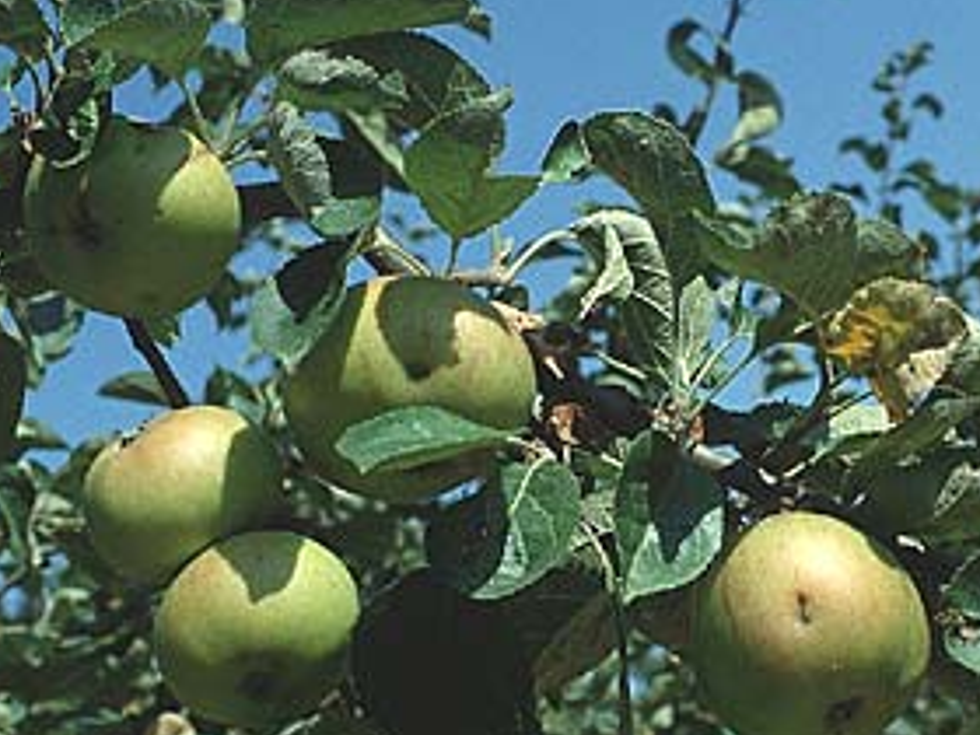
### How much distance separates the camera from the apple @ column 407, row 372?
85.1 cm

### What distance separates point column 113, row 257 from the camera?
86.9 cm

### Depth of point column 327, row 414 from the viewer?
85.6 cm

